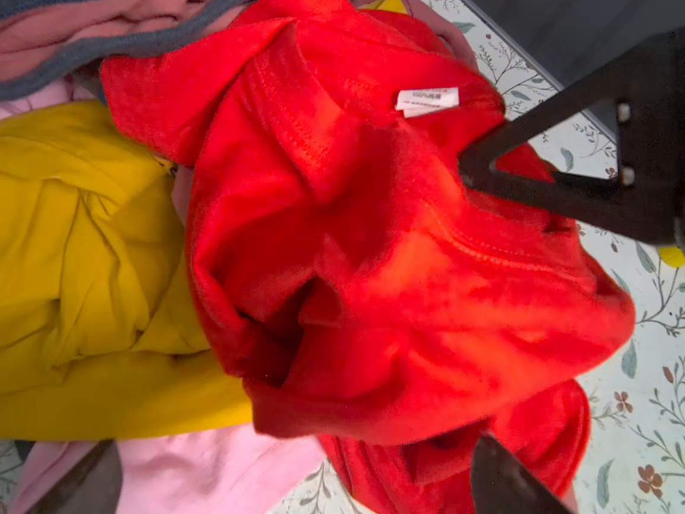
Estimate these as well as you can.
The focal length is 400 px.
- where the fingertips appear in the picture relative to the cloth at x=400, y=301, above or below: Below
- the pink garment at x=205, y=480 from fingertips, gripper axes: 1.8 inches left, then 4.5 inches down, then 2.8 inches forward
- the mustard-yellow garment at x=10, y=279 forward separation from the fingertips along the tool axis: 3.9 inches
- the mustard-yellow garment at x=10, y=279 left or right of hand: Left
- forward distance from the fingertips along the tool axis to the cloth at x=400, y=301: 1.5 inches
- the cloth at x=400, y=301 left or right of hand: Right
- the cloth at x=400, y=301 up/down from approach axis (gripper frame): 0.6 inches up
